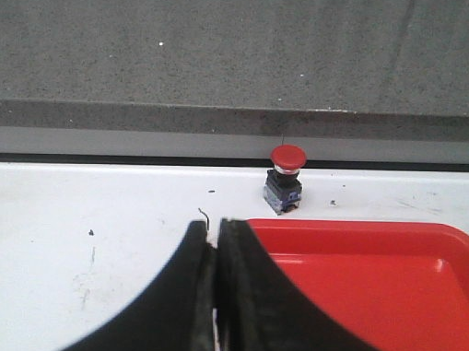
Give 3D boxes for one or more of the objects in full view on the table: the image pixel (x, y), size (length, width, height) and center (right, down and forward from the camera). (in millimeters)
- small jar with red lid: [282, 190], [35, 34, 75], [56, 9, 515] mm

